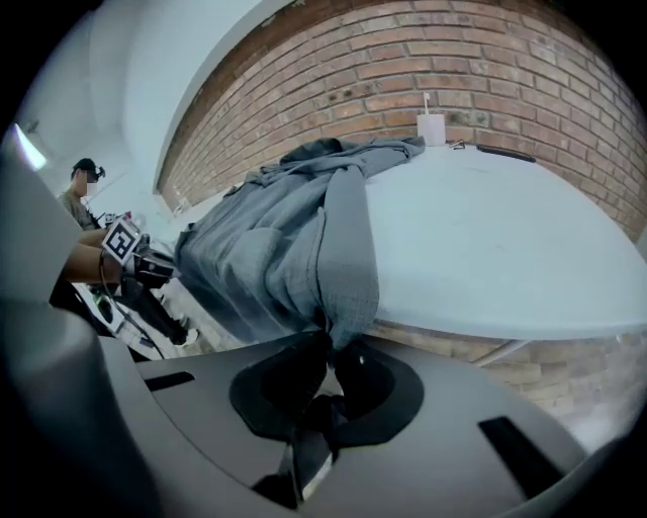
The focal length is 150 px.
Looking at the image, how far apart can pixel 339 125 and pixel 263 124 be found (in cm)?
38.7

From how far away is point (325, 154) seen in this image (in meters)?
0.325

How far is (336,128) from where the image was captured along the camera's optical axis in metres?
0.479

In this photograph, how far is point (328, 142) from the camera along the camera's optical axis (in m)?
0.294

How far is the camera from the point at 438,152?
273 mm

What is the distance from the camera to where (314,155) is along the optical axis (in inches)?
13.00

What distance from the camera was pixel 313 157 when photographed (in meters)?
0.333

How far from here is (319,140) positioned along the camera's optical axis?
297 millimetres

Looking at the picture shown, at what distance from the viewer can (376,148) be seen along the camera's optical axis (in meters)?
0.228

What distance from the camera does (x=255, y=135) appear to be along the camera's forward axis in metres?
0.601

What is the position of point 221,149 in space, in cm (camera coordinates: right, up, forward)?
(-70.2, 69.8, 72.4)

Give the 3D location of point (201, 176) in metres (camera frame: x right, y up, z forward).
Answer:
(-1.128, 0.710, 0.989)

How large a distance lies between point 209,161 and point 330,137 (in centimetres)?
97.9

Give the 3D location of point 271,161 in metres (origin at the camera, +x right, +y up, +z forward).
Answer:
(-0.313, 0.503, 0.683)

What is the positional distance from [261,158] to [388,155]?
766mm
